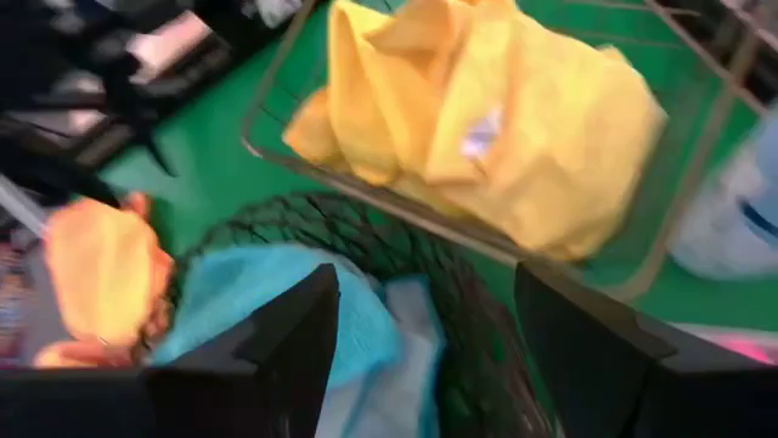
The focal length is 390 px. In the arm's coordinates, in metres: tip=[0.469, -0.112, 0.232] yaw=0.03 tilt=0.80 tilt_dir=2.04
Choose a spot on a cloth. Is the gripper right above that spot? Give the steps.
Cloth: at (503, 119)
Going straight down, the gripper lands at: (518, 334)
Offset right in the picture ≈ 0.016 m, ignoring height (the point only appears left of the landing spot because of the viewpoint)
Offset up in the picture ≈ 0.122 m
Picture right, in the arm's axes = (cos(yaw), sin(yaw)) = (cos(0.03), sin(0.03)) = (1.000, 0.030)
Picture up, in the arm's axes = (-sin(yaw), cos(yaw)) = (-0.030, 1.000)
Move = offset right × picture right + offset up × picture up = 0.016 × (1.000, 0.030) + 0.122 × (-0.030, 1.000) = (0.012, 0.122) m
Target = tip + move = (0.469, -0.112) + (0.012, 0.122) = (0.481, 0.010) m
Distance to move = √(0.012² + 0.122²) = 0.123 m
Lined up (within 0.02 m)? 0.123 ≥ 0.02, so no
